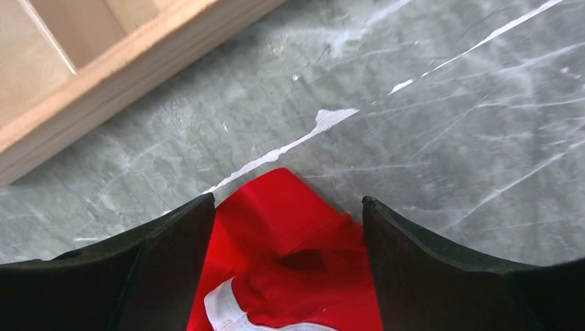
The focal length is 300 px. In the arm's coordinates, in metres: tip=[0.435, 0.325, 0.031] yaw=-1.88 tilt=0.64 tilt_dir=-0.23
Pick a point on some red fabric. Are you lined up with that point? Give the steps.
Red fabric: pixel (290, 256)
Where the gripper would land if lowered straight down: (286, 201)
Offset right in the picture ≈ 0.003 m
Offset up in the picture ≈ -0.020 m
Picture right, in the arm's axes = (cos(yaw), sin(yaw)) = (cos(-1.88), sin(-1.88)) = (-0.304, -0.953)
Picture up, in the arm's axes = (-sin(yaw), cos(yaw)) = (0.953, -0.304)
Move = offset right × picture right + offset up × picture up = 0.003 × (-0.304, -0.953) + (-0.020) × (0.953, -0.304) = (-0.020, 0.003) m
New position = tip + move = (0.435, 0.325) + (-0.020, 0.003) = (0.415, 0.328) m
Length of the move = √((-0.020)² + 0.003²) = 0.02022 m
Lined up (within 0.02 m)? 0.02022 ≥ 0.02, so no
